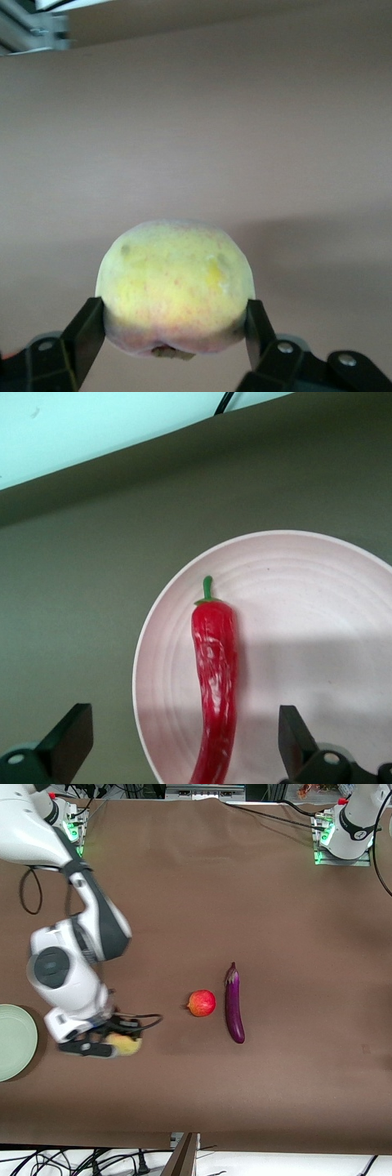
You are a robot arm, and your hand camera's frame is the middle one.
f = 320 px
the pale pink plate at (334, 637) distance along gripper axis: 0.034 meters
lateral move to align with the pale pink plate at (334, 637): right 0.090 meters
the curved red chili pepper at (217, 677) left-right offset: right 0.017 meters
